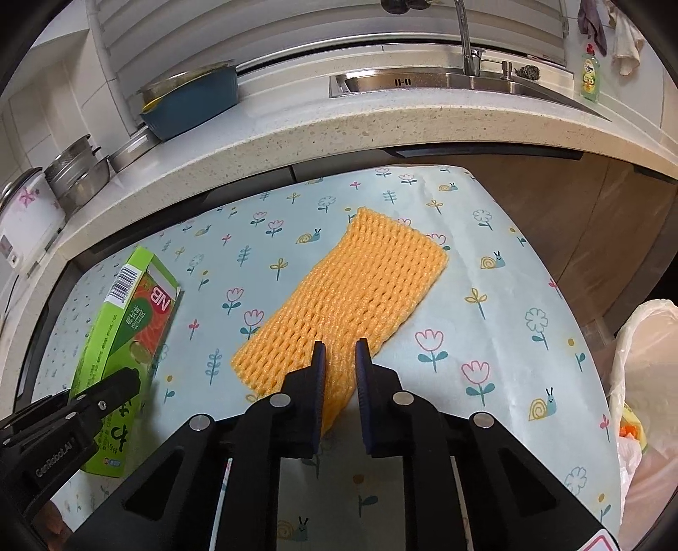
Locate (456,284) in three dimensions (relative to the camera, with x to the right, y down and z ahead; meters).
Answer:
(0.070, -0.001, 0.149)

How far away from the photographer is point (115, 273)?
0.866ft

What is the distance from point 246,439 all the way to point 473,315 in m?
0.13

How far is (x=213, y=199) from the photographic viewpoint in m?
0.28

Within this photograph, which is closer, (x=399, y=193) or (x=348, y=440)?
(x=348, y=440)

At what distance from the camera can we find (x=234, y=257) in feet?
0.69

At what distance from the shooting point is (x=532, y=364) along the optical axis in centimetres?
10.6

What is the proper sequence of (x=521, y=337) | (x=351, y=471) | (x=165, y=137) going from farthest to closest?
(x=165, y=137) > (x=521, y=337) > (x=351, y=471)

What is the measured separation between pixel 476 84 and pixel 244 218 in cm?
70.3

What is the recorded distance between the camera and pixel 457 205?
0.20 m

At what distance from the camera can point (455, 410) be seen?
0.10m

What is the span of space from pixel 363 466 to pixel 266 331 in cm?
9.0

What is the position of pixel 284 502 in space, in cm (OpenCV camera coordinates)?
(-2.6, 10.2, 9.0)

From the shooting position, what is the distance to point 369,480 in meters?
0.09

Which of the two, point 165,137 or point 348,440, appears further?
point 165,137

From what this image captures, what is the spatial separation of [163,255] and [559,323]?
1.181ft

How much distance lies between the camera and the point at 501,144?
0.22 meters
